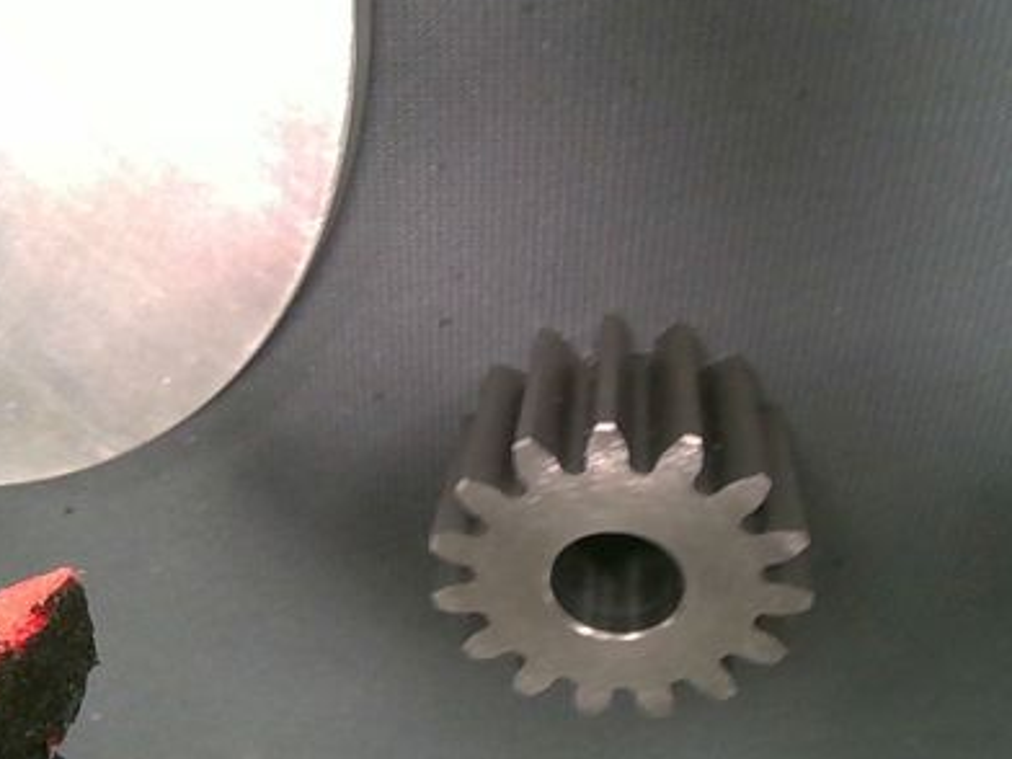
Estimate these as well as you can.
[request] From this vantage point, how far off is the gear located at [620, 509]? Give it in cm.
[reply] 10.5 cm.
[request] Give your best guess for how wide the gear located at [620, 509] is. Give it in cm.
[reply] 4.0 cm.
